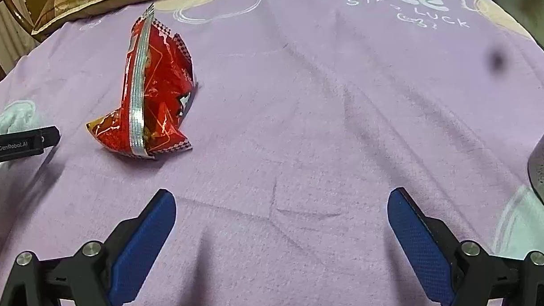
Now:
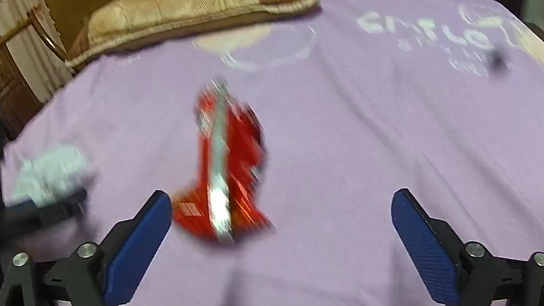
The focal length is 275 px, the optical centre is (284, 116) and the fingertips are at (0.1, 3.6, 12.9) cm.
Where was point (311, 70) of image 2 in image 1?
[254, 22]
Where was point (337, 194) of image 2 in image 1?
[260, 119]
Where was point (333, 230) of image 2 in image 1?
[252, 152]
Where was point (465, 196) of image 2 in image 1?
[405, 129]
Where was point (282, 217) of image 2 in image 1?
[205, 142]
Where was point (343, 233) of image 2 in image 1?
[263, 155]
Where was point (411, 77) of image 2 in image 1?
[353, 27]
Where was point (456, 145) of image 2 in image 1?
[395, 82]
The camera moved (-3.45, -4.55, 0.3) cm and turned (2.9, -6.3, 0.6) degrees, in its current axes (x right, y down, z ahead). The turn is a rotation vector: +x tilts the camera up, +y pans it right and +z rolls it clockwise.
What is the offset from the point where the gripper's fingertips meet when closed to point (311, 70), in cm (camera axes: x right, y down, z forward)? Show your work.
Match in image 1: (254, 22)
Lens distortion: too large to triangulate
Depth ≈ 33.8 cm
Right of the camera = (x - centre x) * depth / focal length = (311 - 284) * 33.8 / 275 = 3.3 cm
Down from the camera = (y - centre y) * depth / focal length = (70 - 116) * 33.8 / 275 = -5.7 cm
Offset = (right, down, depth) - fingertips = (3.3, -5.7, 33.8) - (0.1, 3.6, 12.9) = (3.2, -9.3, 20.9) cm
Between the fingers? no
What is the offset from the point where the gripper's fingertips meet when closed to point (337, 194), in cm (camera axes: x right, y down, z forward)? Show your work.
Match in image 1: (260, 119)
Lens distortion: small
With the camera's turn undone = (260, 119) rotated by (-2.9, 6.3, -0.6) degrees = (290, 133)
Disparity in y = 133 - 194 = -61 px
Pixels from centre = 133 - 116 = 17 px
Depth = (focal length * move down - pixels from centre * move ahead) / disparity = (275 * (-4.55) - 17 * 0.3) / (-61) = (-1251.25 - 5.1) / (-61) = -1256.35 / (-61) = 20.6 cm
Right of the camera ≈ 4.2 cm
Down from the camera ≈ 6.1 cm
Offset = (right, down, depth) - fingertips = (4.2, 6.1, 20.6) - (0.1, 3.6, 12.9) = (4.1, 2.5, 7.7) cm
Between the fingers? no
